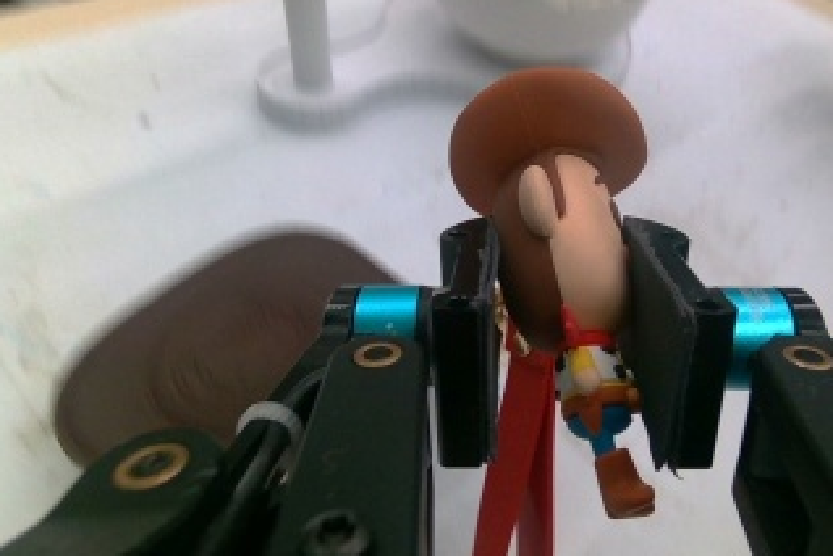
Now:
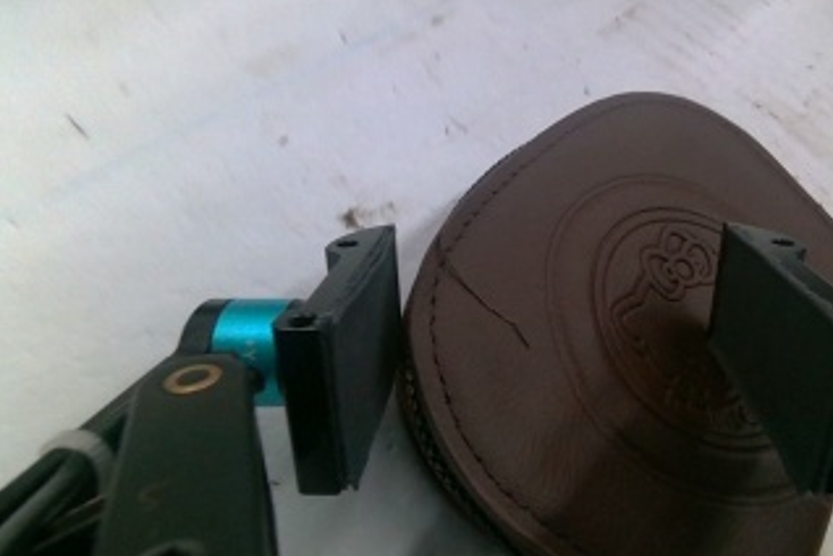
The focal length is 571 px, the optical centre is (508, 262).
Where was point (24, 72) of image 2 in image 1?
[232, 223]
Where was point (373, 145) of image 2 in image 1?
[392, 252]
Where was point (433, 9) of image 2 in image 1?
[437, 173]
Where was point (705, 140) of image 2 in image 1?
hidden
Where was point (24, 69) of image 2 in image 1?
[232, 222]
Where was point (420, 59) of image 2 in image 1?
[425, 203]
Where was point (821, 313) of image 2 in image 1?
on the gripper
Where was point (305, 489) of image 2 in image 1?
on the gripper
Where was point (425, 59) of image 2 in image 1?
[428, 202]
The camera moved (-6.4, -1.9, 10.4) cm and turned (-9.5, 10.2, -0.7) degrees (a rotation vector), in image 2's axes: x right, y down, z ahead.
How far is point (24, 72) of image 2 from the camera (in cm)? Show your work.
Same point in image 1: (232, 223)
Lens distortion: small
With the camera's turn undone = (232, 223) rotated by (9.5, -10.2, 0.7) degrees = (84, 111)
Parallax in x = 84 - 24 = 60 px
Pixels from centre = 84 - 508 = -424 px
Depth = (focal length * move right - pixels from centre * move ahead) / parallax = (571 * (-6.4) - (-424) * 10.4) / 60 = (-3654.4 - (-4409.6)) / 60 = 755.2 / 60 = 12.6 cm
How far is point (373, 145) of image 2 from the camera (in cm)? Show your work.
Same point in image 1: (392, 252)
Lens distortion: small
With the camera's turn undone = (392, 252) rotated by (9.5, -10.2, 0.7) degrees = (278, 150)
Parallax in x = 278 - 373 = -95 px
Pixels from centre = 278 - 508 = -230 px
Depth = (focal length * move right - pixels from centre * move ahead) / parallax = (571 * (-6.4) - (-230) * 10.4) / (-95) = (-3654.4 - (-2392)) / (-95) = -1262.4 / (-95) = 13.3 cm
